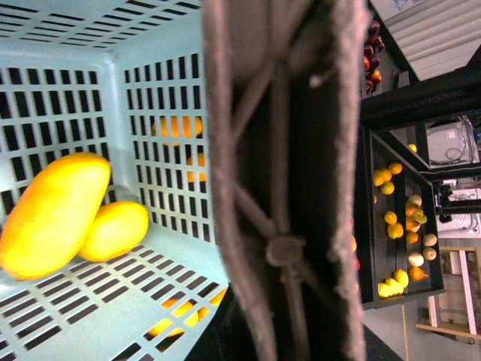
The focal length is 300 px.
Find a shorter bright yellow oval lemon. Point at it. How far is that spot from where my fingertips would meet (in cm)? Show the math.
Where the fingertips would meet: pixel (266, 248), depth ≈ 10.2 cm
Shorter bright yellow oval lemon: pixel (116, 229), depth ≈ 28.2 cm
Ahead = object depth − fingertip depth = 28.2 − 10.2 = 18.0 cm
Right of the fingertips ≈ -12.5 cm
Down from the fingertips ≈ 2.1 cm
Distance = √(ahead² + right² + down²) = √(18.0² + (-12.5)² + 2.1²) = 22.0 cm
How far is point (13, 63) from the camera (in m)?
0.24
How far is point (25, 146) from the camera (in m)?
0.25
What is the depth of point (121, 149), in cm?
31.9
